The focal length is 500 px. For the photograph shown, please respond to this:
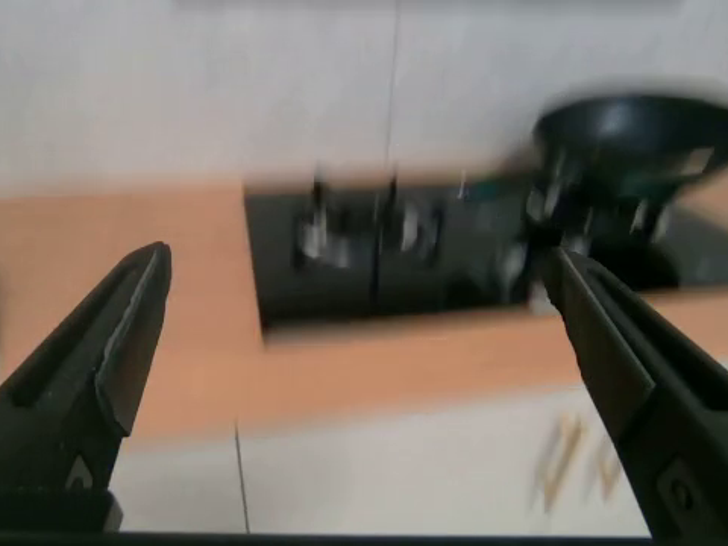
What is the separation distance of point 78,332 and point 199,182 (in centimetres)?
76.2

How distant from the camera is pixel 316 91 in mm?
847

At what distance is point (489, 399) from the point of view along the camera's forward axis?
0.518 meters

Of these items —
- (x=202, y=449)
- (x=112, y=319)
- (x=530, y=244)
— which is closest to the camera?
(x=112, y=319)

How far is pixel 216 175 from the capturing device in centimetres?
82.5

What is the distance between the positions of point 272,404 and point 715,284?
594 millimetres

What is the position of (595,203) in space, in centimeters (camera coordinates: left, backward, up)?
(-33.5, -75.0, 10.1)

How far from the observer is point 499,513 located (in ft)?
2.392

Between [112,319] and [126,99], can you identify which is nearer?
[112,319]

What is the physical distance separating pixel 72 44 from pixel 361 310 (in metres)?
0.595

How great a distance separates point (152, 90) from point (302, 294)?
45.9cm

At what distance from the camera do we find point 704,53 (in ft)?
3.339

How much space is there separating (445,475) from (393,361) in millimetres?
187

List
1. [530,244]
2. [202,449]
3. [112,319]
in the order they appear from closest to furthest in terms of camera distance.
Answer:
[112,319] → [202,449] → [530,244]

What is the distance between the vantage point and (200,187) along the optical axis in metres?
0.790

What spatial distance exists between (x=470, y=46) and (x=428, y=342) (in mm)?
589

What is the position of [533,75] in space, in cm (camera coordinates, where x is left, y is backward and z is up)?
(-31.2, -94.6, 36.8)

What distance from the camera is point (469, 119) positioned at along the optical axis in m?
0.960

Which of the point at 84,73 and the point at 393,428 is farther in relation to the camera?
the point at 84,73

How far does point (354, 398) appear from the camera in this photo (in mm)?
483

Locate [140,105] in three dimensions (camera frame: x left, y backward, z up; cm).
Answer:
(36.5, -77.8, 27.3)

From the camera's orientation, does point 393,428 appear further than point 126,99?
No

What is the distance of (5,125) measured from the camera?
73.9 cm
